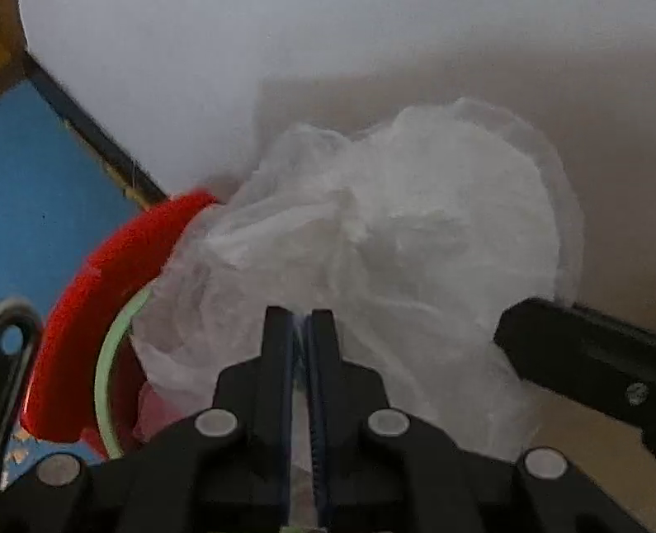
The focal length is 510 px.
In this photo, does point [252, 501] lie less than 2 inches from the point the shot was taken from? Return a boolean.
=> False
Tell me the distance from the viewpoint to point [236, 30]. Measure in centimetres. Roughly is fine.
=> 42 centimetres from the camera.
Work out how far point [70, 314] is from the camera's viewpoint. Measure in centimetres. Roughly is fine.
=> Roughly 39 centimetres from the viewpoint.
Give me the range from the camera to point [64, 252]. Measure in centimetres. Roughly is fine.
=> About 84 centimetres.
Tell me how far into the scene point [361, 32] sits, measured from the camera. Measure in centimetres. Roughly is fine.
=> Its depth is about 34 centimetres.
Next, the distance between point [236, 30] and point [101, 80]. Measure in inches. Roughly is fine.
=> The distance is about 14 inches.
